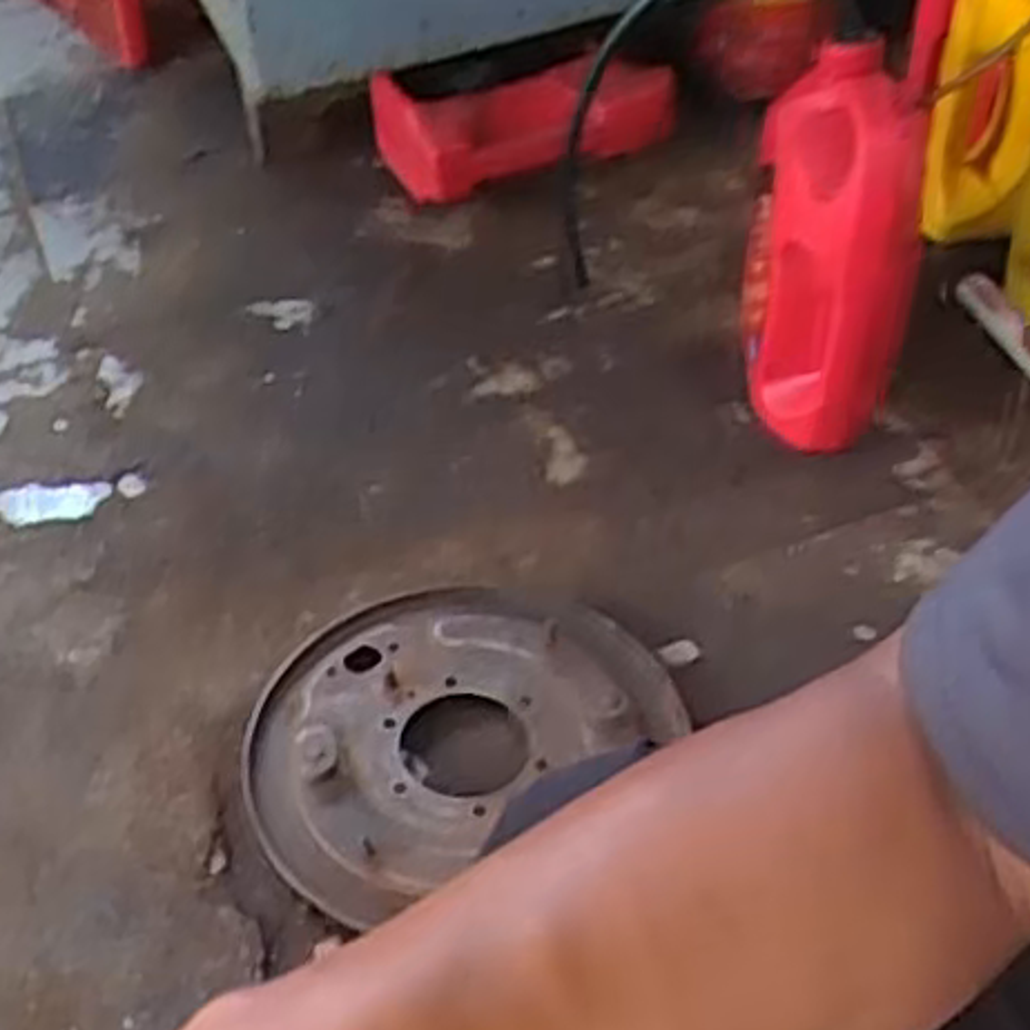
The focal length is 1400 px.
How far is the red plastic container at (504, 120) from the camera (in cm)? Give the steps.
Opposite edges: (374, 143), (675, 114)
True span: about 25.9 cm
Apparent span = sqrt((675 - 374)^2 + (143 - 114)^2) = 302 px
Depth = focal length * true span / apparent span = 1400 * 25.9 / 302 = 120.1 cm
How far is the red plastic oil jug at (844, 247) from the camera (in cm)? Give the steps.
Opposite edges: (863, 39), (805, 453)
True span: about 30.2 cm
Apparent span = sqrt((863 - 805)^2 + (453 - 39)^2) = 418 px
Depth = focal length * true span / apparent span = 1400 * 30.2 / 418 = 101.1 cm
